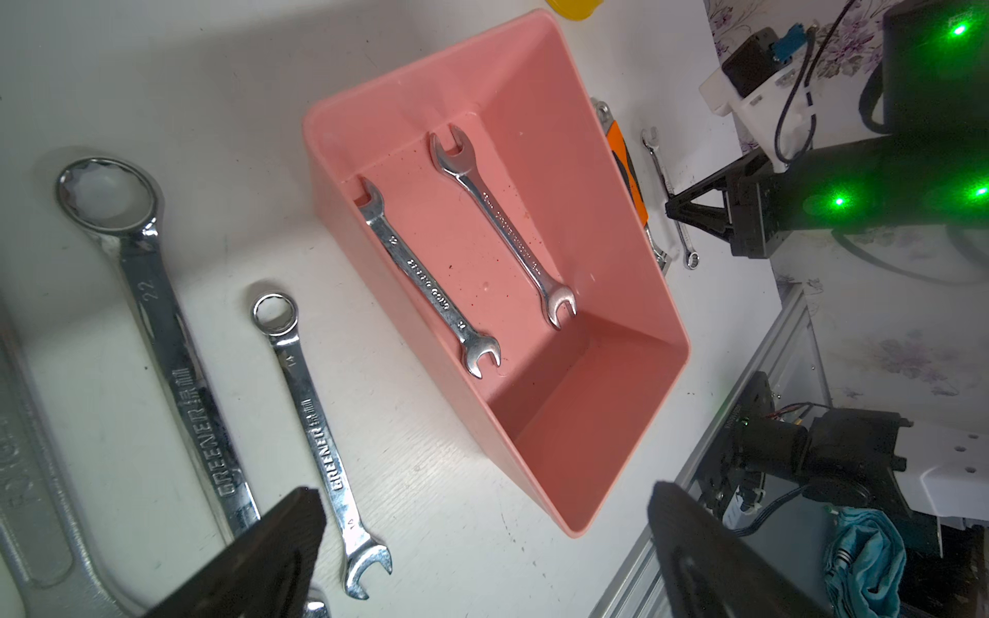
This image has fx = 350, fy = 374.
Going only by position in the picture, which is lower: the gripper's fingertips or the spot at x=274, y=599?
the spot at x=274, y=599
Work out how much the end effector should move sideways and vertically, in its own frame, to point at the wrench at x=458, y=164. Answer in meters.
left: 0.022 meters / up: 0.061 meters
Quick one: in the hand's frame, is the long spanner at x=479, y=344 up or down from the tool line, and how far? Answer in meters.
down: 0.049 meters
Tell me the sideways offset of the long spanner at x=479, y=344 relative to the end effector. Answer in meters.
left: 0.007 meters
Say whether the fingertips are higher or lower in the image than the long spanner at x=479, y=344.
lower
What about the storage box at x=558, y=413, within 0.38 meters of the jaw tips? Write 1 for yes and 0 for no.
1
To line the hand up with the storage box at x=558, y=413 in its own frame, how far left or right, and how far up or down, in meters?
right: 0.054 meters / down: 0.107 meters
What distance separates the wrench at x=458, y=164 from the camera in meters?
0.247 meters
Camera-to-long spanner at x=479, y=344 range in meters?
0.250 meters
